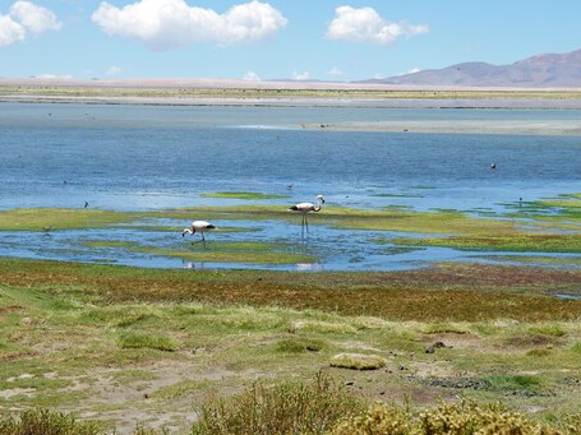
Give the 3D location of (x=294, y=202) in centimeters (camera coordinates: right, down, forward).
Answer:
(24, -96, 6331)

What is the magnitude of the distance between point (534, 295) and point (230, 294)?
33.8 ft

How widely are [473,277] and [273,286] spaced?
7726 mm

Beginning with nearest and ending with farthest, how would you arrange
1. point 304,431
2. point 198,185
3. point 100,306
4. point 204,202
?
point 304,431
point 100,306
point 204,202
point 198,185

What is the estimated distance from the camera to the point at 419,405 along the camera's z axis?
17658 mm

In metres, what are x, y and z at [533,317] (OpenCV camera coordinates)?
(7.27, 2.99, 30.24)

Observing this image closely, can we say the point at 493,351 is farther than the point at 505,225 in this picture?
No

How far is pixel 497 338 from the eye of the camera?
24402 millimetres

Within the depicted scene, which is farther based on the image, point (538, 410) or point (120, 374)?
point (120, 374)

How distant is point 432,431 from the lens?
38.3 feet

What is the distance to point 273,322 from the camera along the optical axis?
26.0 m

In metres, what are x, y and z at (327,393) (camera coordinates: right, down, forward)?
(0.57, 2.71, 15.61)

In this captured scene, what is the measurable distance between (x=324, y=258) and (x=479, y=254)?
6711 mm

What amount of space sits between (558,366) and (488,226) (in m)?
31.0

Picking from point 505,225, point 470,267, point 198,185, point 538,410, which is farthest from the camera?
point 198,185

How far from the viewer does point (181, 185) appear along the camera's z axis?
75.5 metres

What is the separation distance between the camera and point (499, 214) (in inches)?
2246

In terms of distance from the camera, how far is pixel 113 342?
23349 millimetres

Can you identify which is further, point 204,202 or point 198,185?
point 198,185

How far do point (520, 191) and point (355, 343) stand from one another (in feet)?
166

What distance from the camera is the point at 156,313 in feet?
87.2

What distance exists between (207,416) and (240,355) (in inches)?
326

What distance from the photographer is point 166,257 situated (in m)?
43.0
